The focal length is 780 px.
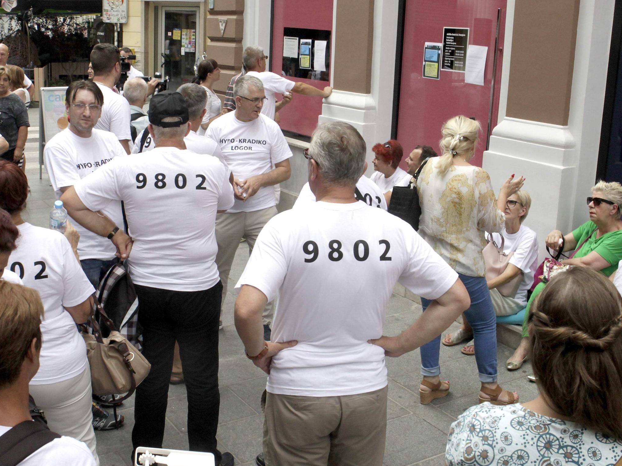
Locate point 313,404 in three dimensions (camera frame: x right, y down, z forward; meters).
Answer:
(0.00, 0.58, 2.66)

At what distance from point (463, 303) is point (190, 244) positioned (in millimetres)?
1357

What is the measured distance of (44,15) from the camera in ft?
65.7

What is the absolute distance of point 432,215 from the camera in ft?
14.7

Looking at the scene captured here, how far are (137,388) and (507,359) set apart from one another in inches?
116

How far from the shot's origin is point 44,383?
2.77 metres

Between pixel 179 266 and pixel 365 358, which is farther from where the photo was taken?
pixel 179 266

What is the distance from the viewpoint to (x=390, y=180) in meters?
4.94

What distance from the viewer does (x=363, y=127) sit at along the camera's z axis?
7.63 metres

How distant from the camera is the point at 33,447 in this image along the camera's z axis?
1.64 metres

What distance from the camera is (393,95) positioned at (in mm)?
7668

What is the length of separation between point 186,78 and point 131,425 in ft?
50.2

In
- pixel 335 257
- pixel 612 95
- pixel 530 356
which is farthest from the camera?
pixel 612 95

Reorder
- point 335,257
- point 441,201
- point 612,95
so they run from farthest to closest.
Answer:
point 612,95 → point 441,201 → point 335,257

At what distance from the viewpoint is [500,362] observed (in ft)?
17.9

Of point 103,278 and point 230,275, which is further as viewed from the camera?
point 230,275

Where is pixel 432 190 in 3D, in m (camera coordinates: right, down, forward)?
(0.68, -0.24, 4.46)

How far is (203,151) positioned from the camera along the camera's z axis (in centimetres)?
512

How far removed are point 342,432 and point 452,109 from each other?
477 centimetres

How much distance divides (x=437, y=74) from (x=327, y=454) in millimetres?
4998

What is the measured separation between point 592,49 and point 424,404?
103 inches

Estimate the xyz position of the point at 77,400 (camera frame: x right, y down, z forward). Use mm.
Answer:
(-875, 629, 2896)

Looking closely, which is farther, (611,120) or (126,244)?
(611,120)
